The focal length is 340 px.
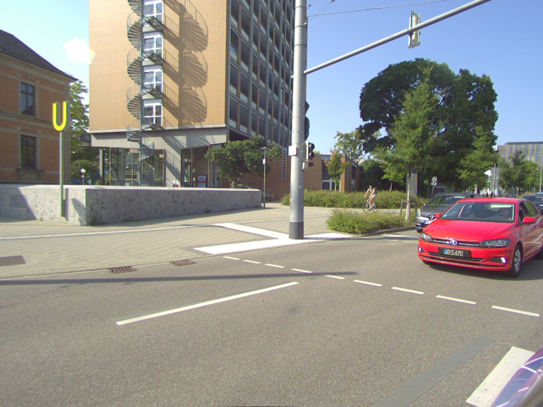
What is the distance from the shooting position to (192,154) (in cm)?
4359

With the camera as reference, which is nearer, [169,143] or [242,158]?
[242,158]

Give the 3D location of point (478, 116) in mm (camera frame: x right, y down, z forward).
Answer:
(26113, -10599, 43300)

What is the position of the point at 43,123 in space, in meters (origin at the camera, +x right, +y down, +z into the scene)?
(-19.25, -6.54, 27.86)

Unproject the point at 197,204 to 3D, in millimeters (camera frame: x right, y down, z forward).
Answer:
(-3984, 25, 18060)

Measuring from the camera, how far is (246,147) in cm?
3347

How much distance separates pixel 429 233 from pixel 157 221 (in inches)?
402

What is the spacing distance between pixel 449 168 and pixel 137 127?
38366mm

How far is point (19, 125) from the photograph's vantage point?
26.1 meters

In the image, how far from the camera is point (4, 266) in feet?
21.7

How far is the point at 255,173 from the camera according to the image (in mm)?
38094

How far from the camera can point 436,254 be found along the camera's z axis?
6.85 m

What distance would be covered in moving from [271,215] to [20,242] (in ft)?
37.5

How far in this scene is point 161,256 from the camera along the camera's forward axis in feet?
26.1

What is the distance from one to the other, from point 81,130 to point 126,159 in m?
28.8

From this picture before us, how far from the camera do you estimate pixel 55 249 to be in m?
8.20

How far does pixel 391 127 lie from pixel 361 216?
6.12m

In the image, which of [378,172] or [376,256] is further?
[378,172]

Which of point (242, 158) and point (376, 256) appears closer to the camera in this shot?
point (376, 256)

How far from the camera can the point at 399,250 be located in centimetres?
908

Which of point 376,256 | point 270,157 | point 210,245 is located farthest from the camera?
point 270,157

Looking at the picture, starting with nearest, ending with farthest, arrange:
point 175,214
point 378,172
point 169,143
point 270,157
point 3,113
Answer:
point 175,214 < point 3,113 < point 270,157 < point 169,143 < point 378,172

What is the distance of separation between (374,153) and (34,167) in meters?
27.2
